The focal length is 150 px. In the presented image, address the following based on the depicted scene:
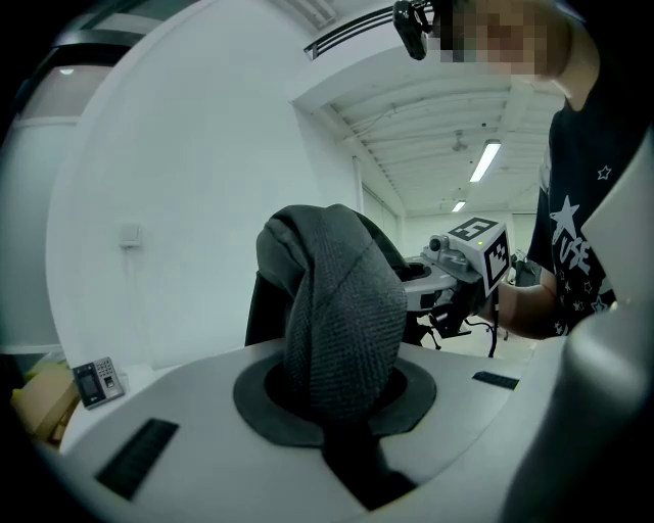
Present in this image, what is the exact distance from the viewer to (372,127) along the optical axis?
149.5 centimetres

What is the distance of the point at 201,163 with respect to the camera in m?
0.52

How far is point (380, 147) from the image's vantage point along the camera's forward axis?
6.226 ft

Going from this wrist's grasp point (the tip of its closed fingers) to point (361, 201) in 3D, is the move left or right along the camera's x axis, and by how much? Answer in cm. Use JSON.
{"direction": "right", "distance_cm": 43.9}

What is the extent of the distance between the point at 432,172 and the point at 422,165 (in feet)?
1.20

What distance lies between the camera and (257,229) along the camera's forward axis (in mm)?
789

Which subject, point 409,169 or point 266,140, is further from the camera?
point 409,169

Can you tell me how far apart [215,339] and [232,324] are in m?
0.11

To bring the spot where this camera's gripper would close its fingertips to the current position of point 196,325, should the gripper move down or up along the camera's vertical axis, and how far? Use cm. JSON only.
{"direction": "down", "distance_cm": 22.5}

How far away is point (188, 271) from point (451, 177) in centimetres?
413.3

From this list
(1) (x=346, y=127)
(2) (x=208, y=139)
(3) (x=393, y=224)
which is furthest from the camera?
(3) (x=393, y=224)

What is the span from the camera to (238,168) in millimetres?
677

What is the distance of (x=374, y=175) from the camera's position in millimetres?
2499

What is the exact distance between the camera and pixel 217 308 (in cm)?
59.8

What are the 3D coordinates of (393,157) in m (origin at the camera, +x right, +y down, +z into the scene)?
(1.076, -1.680, 2.132)

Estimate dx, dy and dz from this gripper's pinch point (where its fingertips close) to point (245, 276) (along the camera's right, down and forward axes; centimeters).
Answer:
(-42.8, 2.8, 62.2)

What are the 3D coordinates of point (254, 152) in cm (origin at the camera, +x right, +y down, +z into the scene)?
(-42.6, -63.2, 74.5)

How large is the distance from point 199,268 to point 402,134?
247.1 cm

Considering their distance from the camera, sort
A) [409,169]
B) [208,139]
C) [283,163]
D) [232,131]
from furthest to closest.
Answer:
[409,169]
[283,163]
[232,131]
[208,139]

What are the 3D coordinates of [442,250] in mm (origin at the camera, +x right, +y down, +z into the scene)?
(160, -14, 185)

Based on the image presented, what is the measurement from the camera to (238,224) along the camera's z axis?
70.2 cm

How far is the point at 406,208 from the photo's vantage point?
5130 millimetres

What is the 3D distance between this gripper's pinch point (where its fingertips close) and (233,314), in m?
0.75

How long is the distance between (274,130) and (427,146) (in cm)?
217.3

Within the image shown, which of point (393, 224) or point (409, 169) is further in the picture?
point (393, 224)

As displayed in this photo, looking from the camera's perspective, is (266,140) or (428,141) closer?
(266,140)

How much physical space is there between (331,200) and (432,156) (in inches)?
81.86
